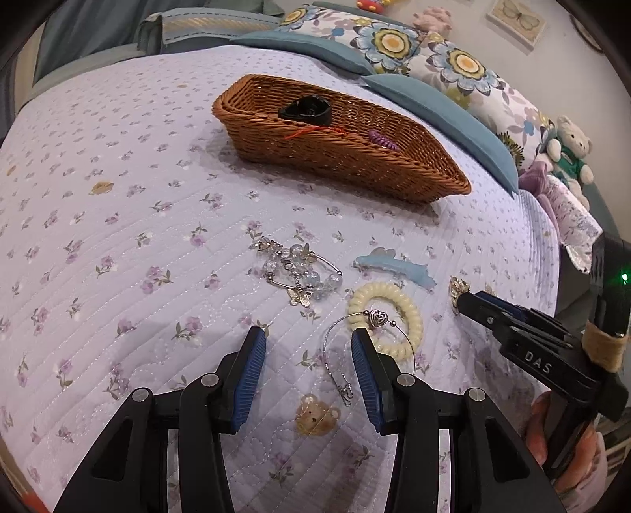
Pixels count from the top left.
Is point [326, 402] nearer the camera than the lilac quilted bedspread near [118, 177] is? Answer in JSON. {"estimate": true}
Estimate, in the real 3D scene, the distance from the lilac quilted bedspread near [118, 177] to the small heart bead near [375, 317]. (Unit: metres) Answer in JSON. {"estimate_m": 0.231}
How far away from the viewer does the brown wicker basket near [355, 166] sit, in metres? Answer in JSON. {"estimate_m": 0.220}
Checking: how far is the small heart bead near [375, 317] from my camera right now, in metres? Answer in JSON. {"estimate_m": 0.148}
I need to know: is point [325, 355] nearer the camera than the pale blue translucent hair clip near [398, 266] is? Answer in JSON. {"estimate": true}
The pale blue translucent hair clip near [398, 266] from point [325, 355], distance, in metres? Answer in JSON. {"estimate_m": 0.103}
How far is point [359, 169] from me, looking through this camera, in metres? Answer in JSON. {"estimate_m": 0.224}
